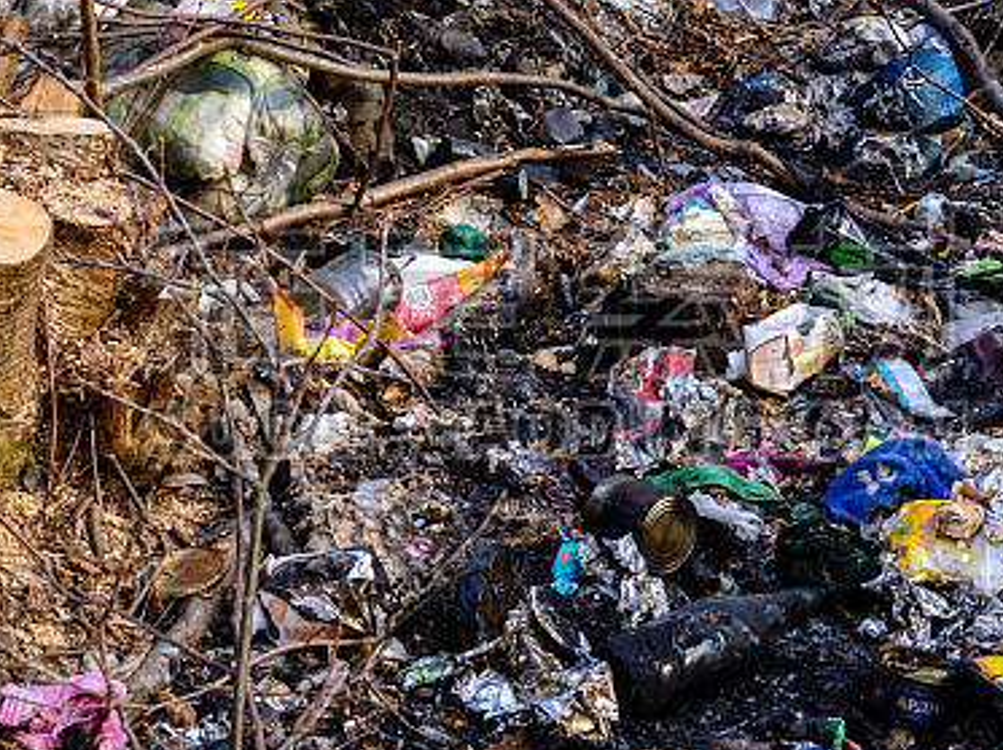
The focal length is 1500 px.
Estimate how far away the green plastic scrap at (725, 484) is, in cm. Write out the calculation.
Edges: (651, 476), (781, 494)
Real size ≈ 31.0 cm
Size in the image = sqrt((781 - 651)^2 + (494 - 476)^2) = 131 px
Distance from the camera = focal length * real size / size in the image = 1500 * 31.0 / 131 = 355.0 cm
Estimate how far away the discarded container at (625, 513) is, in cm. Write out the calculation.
Edges: (568, 470), (698, 523)
Real size ≈ 30.3 cm
Size in the image = sqrt((698 - 568)^2 + (523 - 470)^2) = 140 px
Distance from the camera = focal length * real size / size in the image = 1500 * 30.3 / 140 = 324.6 cm
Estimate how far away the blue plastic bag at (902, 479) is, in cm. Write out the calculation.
Edges: (821, 500), (954, 460)
Real size ≈ 32.1 cm
Size in the image = sqrt((954 - 821)^2 + (500 - 460)^2) = 139 px
Distance from the camera = focal length * real size / size in the image = 1500 * 32.1 / 139 = 346.4 cm
